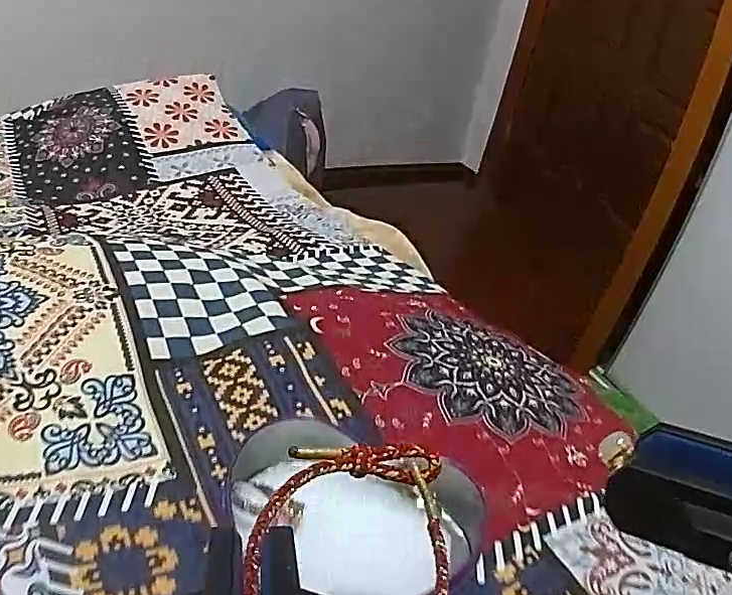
the round white-lined jewelry dish near (371,549) vs the wooden door near (637,45) nearer: the round white-lined jewelry dish
the round white-lined jewelry dish near (371,549) → the spot at pixel (270,316) length: 0.162 metres
front-most of the spot at pixel (270,316), the spot at pixel (370,161): the spot at pixel (270,316)
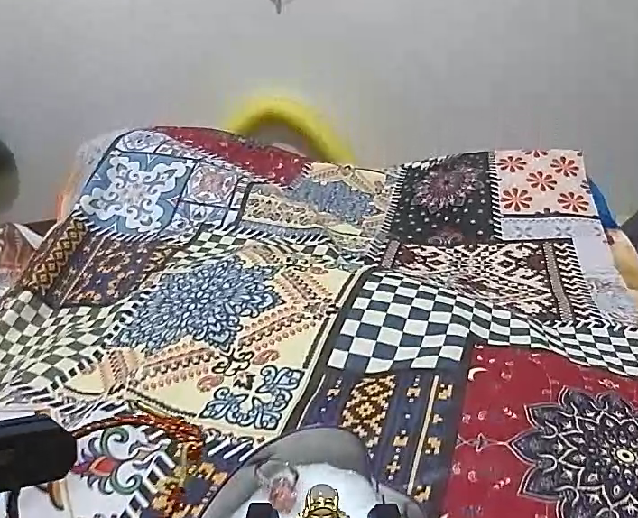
the spot at pixel (478,164) vs the pink stone near (282,489) nearer: the pink stone near (282,489)
the spot at pixel (435,432) → the pink stone near (282,489) length: 0.092 metres
front-most of the spot at pixel (282,309), the patchwork bedspread near (594,467): the patchwork bedspread near (594,467)
